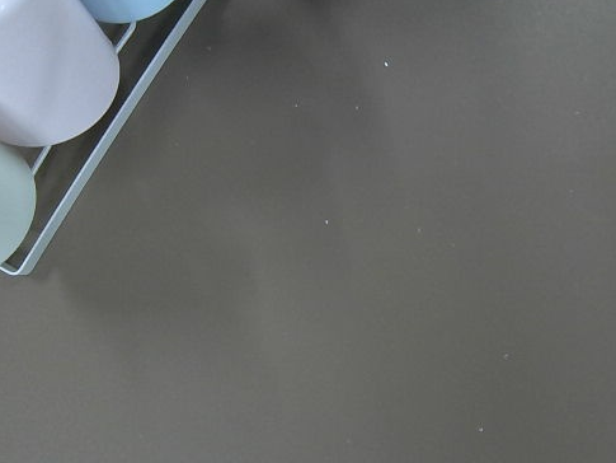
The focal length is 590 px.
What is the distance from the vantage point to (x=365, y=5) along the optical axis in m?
0.388

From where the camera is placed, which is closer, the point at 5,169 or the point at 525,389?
the point at 5,169

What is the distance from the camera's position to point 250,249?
378 millimetres

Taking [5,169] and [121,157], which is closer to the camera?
[5,169]

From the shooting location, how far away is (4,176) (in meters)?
0.278

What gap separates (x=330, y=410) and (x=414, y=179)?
156 mm

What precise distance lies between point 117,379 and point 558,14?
1.217 feet

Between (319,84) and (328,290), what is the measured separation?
0.438 feet

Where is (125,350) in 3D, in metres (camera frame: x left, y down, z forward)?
(0.113, 0.074, 0.374)

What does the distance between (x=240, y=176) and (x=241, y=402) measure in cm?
14.2

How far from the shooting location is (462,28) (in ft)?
1.270

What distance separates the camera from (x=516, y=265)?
37.6cm

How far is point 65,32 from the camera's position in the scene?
0.844ft

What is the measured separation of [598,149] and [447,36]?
125 millimetres

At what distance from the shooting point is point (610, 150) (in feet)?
1.250

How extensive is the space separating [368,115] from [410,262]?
10.0 cm

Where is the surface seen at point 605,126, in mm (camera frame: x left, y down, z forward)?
(-198, -70, 382)

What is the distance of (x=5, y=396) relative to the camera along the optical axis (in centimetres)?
37.2

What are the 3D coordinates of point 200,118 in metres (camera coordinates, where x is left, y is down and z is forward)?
(0.069, -0.072, 0.384)

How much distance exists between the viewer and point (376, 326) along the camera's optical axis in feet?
1.227
